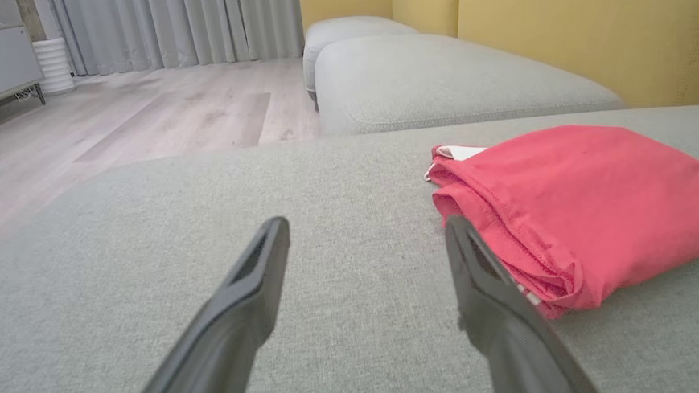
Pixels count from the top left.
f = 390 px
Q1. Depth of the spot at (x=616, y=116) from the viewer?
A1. approximately 48.0 centimetres

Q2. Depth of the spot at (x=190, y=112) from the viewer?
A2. approximately 211.0 centimetres

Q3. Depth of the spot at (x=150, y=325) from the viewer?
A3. approximately 23.2 centimetres

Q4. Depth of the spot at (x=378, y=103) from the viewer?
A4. approximately 72.2 centimetres

